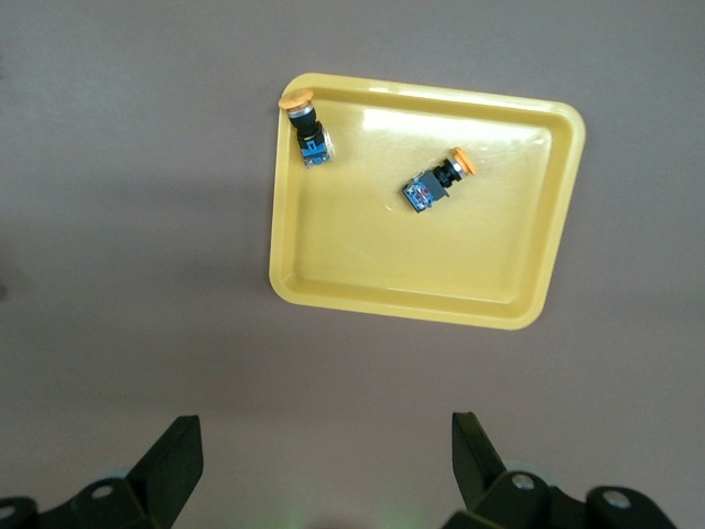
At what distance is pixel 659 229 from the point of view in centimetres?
50.3

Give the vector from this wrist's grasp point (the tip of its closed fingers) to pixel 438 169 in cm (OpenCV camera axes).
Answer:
(10.5, -16.9, 31.5)

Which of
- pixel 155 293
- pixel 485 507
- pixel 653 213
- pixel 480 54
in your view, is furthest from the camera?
pixel 155 293

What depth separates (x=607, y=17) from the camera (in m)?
0.446

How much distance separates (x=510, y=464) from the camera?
600mm

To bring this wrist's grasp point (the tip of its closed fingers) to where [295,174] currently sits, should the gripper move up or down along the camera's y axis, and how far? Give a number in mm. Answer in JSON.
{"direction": "up", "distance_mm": 167}

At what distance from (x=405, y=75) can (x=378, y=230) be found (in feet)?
0.584

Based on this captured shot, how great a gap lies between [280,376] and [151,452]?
468 millimetres

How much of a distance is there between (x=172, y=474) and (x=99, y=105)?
0.509m

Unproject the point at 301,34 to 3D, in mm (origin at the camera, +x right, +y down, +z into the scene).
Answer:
(-59, -254, 465)

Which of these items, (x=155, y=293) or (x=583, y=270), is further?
(x=155, y=293)

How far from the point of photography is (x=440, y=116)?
0.482 meters

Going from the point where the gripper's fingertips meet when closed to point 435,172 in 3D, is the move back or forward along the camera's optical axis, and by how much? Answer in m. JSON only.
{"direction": "forward", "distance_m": 0.318}

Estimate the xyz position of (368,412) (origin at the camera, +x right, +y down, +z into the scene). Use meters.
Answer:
(0.018, 0.202, 0.588)

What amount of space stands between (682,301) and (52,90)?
800 millimetres

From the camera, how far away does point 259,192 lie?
0.514 metres

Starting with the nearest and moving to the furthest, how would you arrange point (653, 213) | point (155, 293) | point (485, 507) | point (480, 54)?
point (485, 507) → point (480, 54) → point (653, 213) → point (155, 293)

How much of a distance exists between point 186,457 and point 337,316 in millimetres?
416

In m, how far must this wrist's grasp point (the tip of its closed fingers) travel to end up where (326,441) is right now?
0.479

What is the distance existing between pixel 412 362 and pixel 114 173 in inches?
17.43

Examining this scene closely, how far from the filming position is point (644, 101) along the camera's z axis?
46.6 centimetres

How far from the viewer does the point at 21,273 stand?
55.7 centimetres

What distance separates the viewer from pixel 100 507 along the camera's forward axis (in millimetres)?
98

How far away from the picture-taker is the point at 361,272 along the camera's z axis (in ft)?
1.760

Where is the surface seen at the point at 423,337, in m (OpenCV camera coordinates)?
(0.089, 0.093, 0.554)

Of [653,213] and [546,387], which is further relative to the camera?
[546,387]

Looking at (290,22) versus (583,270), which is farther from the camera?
(583,270)
